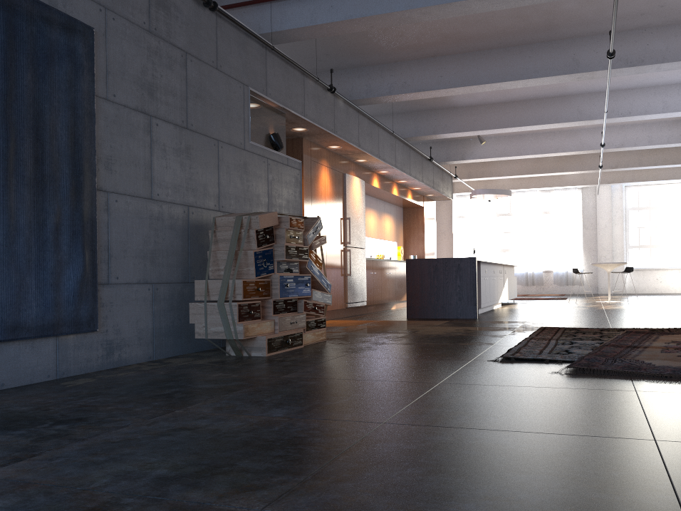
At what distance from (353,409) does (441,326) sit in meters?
5.31

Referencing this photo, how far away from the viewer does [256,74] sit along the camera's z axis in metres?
7.04

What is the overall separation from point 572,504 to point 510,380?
217cm

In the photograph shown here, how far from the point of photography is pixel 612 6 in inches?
305

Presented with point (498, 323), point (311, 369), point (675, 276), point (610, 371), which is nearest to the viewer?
point (610, 371)

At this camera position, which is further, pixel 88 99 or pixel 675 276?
pixel 675 276

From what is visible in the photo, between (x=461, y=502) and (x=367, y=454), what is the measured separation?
58 cm

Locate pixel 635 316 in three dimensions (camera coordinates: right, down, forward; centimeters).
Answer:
(460, 94, 961)

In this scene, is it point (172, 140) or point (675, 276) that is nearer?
point (172, 140)

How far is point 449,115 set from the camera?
1235 centimetres

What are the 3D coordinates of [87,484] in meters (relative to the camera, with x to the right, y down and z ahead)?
(-0.80, 0.73, 2.03)

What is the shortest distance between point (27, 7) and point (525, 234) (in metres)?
20.5

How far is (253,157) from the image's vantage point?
272 inches

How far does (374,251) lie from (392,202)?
1284 mm

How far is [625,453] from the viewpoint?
2.19 meters

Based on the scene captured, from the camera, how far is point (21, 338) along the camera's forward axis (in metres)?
4.05

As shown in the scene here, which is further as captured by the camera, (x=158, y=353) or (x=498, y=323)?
(x=498, y=323)

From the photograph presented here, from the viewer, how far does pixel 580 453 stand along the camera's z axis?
2.21m

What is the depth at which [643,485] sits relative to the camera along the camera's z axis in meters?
1.85

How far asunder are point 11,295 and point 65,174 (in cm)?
92

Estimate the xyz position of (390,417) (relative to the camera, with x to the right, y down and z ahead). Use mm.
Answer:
(229, 747, 2884)

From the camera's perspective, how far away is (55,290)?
4299mm

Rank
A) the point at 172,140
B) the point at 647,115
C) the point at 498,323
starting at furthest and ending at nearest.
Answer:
the point at 647,115
the point at 498,323
the point at 172,140
